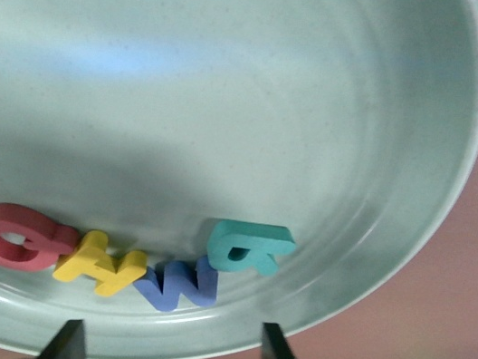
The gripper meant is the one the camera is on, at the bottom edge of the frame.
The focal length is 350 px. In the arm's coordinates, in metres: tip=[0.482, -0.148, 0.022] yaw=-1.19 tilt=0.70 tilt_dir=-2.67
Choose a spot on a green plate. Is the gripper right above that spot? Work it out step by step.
Green plate: pixel (202, 108)
Going straight down, the gripper lands at: (172, 312)
Offset right in the image ~ 0.016 m
Offset up in the image ~ 0.108 m
Image right, in the arm's axes = (cos(yaw), sin(yaw)) = (cos(-1.19), sin(-1.19)) = (0.372, -0.928)
Image up, in the arm's axes = (-sin(yaw), cos(yaw)) = (0.928, 0.372)
Move = offset right * image right + offset up * image up = 0.016 * (0.372, -0.928) + 0.108 * (0.928, 0.372) = (0.106, 0.025) m
New position = tip + move = (0.482, -0.148) + (0.106, 0.025) = (0.588, -0.123) m
Distance to move = sqrt(0.106**2 + 0.025**2) = 0.109 m
Lined up (within 0.02 m)? 0.109 >= 0.02, so no
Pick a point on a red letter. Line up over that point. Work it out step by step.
Red letter: pixel (17, 239)
Going straight down, the gripper lands at: (172, 312)
Offset right in the image ~ -0.059 m
Offset up in the image ~ 0.055 m
Image right, in the arm's axes = (cos(yaw), sin(yaw)) = (cos(-1.19), sin(-1.19)) = (0.372, -0.928)
Image up, in the arm's axes = (-sin(yaw), cos(yaw)) = (0.928, 0.372)
Move = offset right * image right + offset up * image up = -0.059 * (0.372, -0.928) + 0.055 * (0.928, 0.372) = (0.029, 0.075) m
New position = tip + move = (0.482, -0.148) + (0.029, 0.075) = (0.511, -0.073) m
Distance to move = sqrt(0.029**2 + 0.075**2) = 0.080 m
Lined up before the move (within 0.02 m)? 0.080 >= 0.02, so no
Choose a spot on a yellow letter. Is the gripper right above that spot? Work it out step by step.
Yellow letter: pixel (98, 262)
Going straight down, the gripper lands at: (172, 312)
Offset right in the image ~ -0.028 m
Offset up in the image ~ 0.043 m
Image right, in the arm's axes = (cos(yaw), sin(yaw)) = (cos(-1.19), sin(-1.19)) = (0.372, -0.928)
Image up, in the arm's axes = (-sin(yaw), cos(yaw)) = (0.928, 0.372)
Move = offset right * image right + offset up * image up = -0.028 * (0.372, -0.928) + 0.043 * (0.928, 0.372) = (0.029, 0.042) m
New position = tip + move = (0.482, -0.148) + (0.029, 0.042) = (0.511, -0.106) m
Distance to move = sqrt(0.029**2 + 0.042**2) = 0.051 m
Lined up (within 0.02 m)? 0.051 >= 0.02, so no
